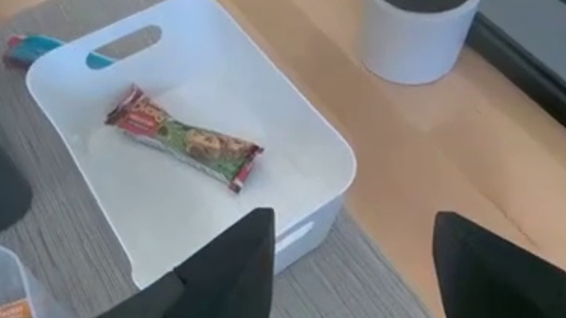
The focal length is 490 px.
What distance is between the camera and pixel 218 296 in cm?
6.8

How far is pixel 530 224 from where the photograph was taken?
1.122 ft

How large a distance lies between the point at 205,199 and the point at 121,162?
2.84 inches

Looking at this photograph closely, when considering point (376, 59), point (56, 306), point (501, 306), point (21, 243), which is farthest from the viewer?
point (376, 59)

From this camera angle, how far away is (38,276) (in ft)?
1.095

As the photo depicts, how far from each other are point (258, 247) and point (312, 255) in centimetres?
25.5

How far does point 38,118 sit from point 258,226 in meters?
0.369

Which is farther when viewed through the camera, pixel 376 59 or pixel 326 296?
pixel 376 59

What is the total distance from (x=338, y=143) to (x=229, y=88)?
0.137 m

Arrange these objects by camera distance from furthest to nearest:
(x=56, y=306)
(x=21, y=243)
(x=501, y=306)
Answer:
(x=21, y=243) → (x=56, y=306) → (x=501, y=306)

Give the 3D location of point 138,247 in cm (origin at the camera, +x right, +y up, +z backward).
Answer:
(-9.8, -6.0, -34.0)

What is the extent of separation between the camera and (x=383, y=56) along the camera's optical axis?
0.401 meters

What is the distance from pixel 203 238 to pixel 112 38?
15.2 cm

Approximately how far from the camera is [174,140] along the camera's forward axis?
1.193 feet

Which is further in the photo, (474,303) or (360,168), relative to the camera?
(360,168)

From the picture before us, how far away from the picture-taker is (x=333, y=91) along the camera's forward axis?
1.357 feet

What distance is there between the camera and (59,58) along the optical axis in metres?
0.329

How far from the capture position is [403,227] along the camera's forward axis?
1.129 feet

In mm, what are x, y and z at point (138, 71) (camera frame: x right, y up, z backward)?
(-105, 64, -363)

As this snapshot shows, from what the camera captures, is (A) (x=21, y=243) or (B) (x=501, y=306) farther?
(A) (x=21, y=243)

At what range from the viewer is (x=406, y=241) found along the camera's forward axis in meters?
0.338

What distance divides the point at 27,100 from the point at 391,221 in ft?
1.020

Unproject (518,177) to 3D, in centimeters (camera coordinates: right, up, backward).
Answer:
(18.0, -1.4, -36.3)
